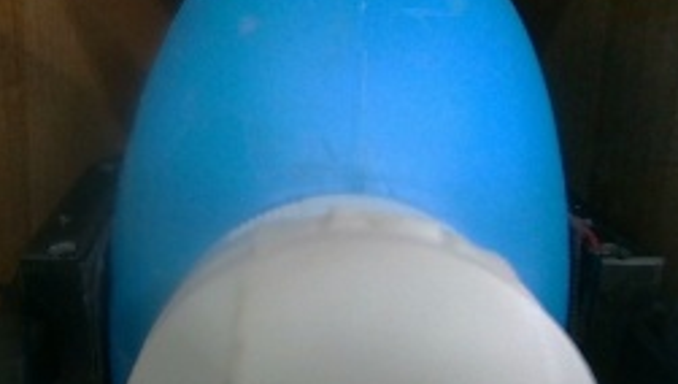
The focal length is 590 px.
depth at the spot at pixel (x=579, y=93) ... 92 millimeters.
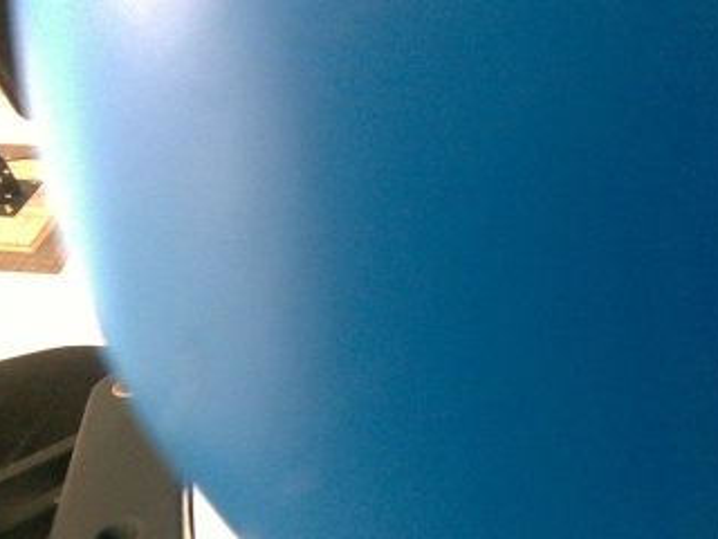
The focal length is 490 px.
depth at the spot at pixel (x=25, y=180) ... 1603 millimeters.
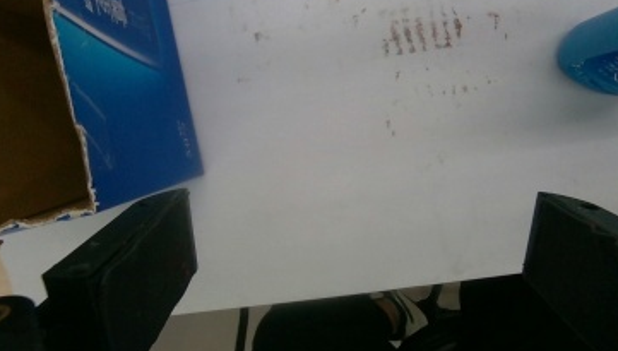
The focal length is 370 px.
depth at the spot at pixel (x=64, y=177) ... 300 millimeters.
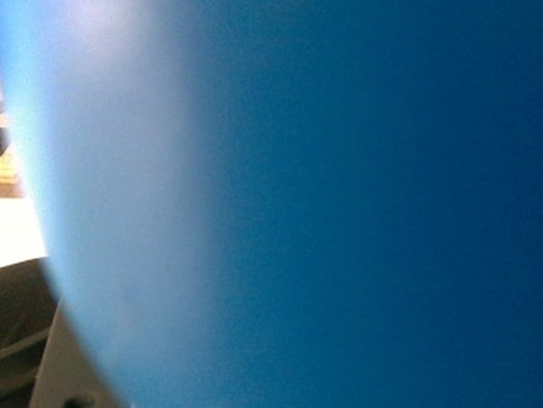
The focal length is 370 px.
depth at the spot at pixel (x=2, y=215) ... 1254 millimeters.
